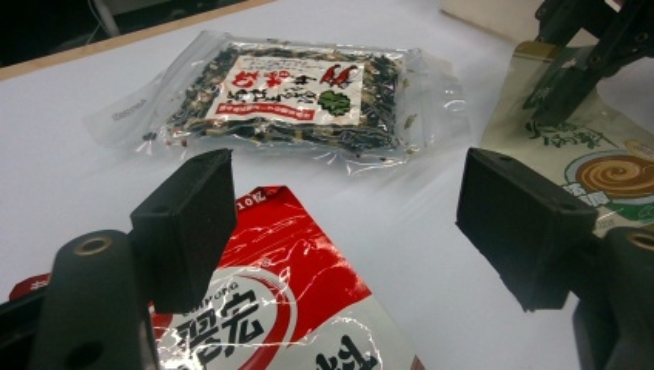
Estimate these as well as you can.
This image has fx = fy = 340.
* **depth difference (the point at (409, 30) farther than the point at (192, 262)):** 31.7 cm
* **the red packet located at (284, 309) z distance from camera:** 17.1 cm
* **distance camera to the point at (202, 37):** 35.1 cm
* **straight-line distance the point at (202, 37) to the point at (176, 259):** 34.1 cm
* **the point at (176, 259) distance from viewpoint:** 7.3 cm
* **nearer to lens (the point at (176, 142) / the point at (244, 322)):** The point at (244, 322)
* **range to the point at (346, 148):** 23.1 cm
